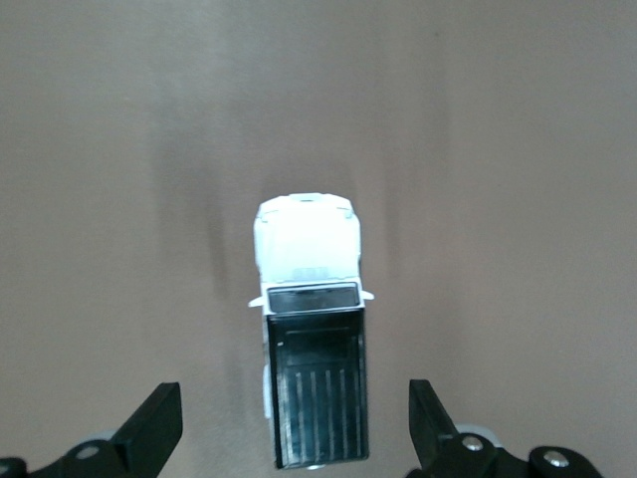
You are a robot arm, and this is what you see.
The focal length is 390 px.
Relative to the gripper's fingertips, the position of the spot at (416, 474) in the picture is lower.
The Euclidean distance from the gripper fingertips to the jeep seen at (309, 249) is 63 mm.
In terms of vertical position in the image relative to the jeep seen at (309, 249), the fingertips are further down.
